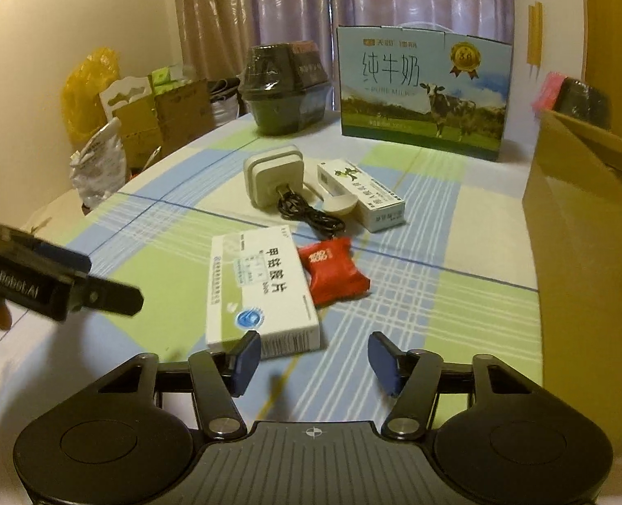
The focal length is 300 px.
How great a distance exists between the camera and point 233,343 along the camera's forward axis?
0.174 m

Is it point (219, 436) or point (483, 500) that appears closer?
point (483, 500)

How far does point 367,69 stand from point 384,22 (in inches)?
40.11

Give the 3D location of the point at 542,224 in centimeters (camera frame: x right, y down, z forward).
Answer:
(21.8, -2.9, 22.8)

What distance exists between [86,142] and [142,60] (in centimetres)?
66.0

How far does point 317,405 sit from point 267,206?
232 millimetres

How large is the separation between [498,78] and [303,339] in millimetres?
439

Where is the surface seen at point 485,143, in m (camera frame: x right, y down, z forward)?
(0.272, -0.174, 0.402)

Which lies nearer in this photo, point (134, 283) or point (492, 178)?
point (134, 283)

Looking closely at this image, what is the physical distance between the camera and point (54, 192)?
1170 mm

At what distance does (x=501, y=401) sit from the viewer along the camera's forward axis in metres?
0.057

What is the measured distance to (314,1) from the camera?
3.522 ft

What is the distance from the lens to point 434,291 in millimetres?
226

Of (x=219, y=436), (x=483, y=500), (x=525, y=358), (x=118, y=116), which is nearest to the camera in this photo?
(x=483, y=500)

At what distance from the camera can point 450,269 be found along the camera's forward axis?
0.795 ft

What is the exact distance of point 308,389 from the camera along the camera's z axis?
170 mm

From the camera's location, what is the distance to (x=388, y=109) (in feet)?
1.455

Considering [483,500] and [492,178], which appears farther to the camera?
[492,178]

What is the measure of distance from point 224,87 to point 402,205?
57.61 inches

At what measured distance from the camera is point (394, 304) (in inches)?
8.60

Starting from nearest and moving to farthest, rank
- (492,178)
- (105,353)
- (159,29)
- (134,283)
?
1. (105,353)
2. (134,283)
3. (492,178)
4. (159,29)

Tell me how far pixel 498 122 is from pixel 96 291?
20.18 inches

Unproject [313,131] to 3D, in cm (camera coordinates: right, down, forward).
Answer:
(0.4, -22.5, 53.9)
